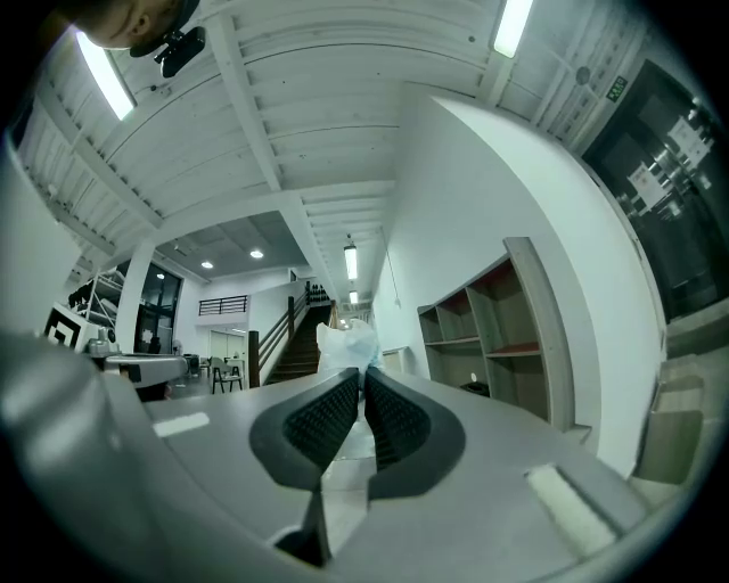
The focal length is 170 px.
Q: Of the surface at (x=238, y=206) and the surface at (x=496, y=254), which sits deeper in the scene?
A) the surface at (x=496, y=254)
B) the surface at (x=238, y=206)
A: B
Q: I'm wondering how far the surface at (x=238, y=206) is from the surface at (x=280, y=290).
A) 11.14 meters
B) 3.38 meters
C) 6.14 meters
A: B
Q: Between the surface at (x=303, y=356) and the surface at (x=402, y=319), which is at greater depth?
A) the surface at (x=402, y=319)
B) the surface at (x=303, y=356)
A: B
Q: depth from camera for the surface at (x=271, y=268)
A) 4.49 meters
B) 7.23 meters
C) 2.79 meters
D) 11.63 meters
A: B
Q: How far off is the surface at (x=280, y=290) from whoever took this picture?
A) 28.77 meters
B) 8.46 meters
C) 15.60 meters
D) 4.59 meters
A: D
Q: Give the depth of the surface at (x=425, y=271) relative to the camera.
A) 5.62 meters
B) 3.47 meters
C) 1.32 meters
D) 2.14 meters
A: C
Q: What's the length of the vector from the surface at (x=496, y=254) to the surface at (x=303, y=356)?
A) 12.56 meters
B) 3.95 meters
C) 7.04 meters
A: B
